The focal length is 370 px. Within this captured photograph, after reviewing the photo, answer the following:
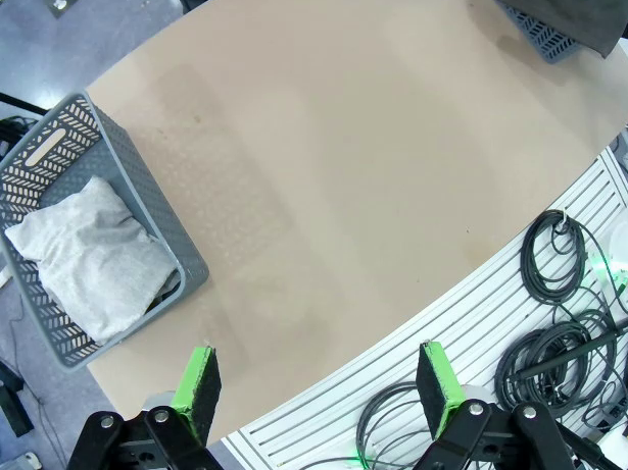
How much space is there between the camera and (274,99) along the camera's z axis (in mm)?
506

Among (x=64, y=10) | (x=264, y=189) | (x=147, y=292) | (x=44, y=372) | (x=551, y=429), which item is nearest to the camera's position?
(x=551, y=429)

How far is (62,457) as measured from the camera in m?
1.337

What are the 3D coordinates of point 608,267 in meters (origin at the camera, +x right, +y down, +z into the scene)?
(0.595, 0.065, 0.576)

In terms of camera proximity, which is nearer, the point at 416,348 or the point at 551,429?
the point at 551,429

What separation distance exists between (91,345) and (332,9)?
625 millimetres

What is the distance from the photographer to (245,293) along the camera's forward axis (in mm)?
492

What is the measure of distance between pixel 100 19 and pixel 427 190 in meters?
1.887

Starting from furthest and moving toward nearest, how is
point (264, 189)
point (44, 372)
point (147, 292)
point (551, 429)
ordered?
point (44, 372)
point (264, 189)
point (147, 292)
point (551, 429)

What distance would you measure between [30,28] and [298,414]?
2.405 m

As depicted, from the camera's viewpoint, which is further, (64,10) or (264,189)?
(64,10)

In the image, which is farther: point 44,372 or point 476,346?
point 44,372

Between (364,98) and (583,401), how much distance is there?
78.4 cm

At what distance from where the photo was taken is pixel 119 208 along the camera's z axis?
0.456m

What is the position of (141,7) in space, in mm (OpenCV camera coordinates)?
(-850, -1130, 1443)

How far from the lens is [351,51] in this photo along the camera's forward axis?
20.03 inches

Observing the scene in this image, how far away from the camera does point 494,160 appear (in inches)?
19.68

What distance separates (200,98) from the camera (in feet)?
1.662

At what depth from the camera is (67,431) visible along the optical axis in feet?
4.408

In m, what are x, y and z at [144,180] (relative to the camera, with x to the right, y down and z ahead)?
(-0.219, -0.070, 0.441)

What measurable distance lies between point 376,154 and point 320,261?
167 millimetres

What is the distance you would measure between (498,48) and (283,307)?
541mm

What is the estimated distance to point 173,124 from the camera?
50.5cm
